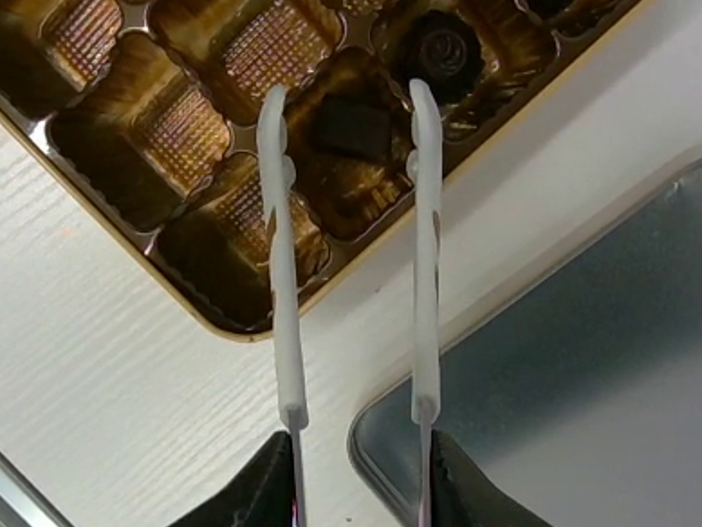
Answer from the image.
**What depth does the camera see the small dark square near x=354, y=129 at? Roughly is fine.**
About 0.22 m from the camera.

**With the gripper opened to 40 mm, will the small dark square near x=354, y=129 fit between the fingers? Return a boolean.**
true

